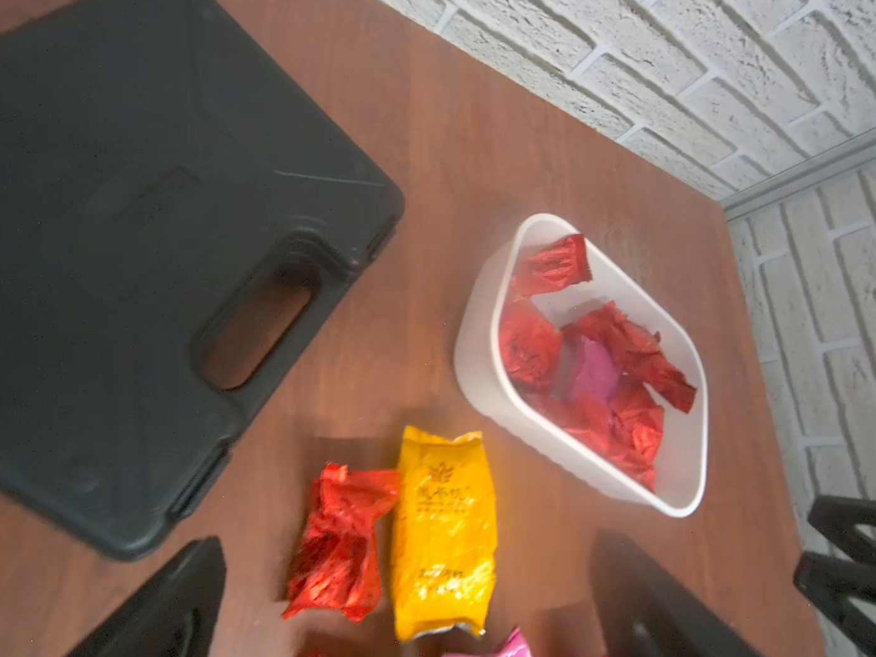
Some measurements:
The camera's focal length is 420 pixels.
What gripper opening do I need for the yellow tea bag located at (x=442, y=559) in millimeters? A rough figure will do.

65 millimeters

The black tool case or the yellow tea bag located at (x=442, y=559): which one is nearer the camera?

The black tool case

Please give distance of the red tea bag located at (x=333, y=573) from the yellow tea bag located at (x=442, y=559). Use millimeters. A rough figure will do.

64 millimeters

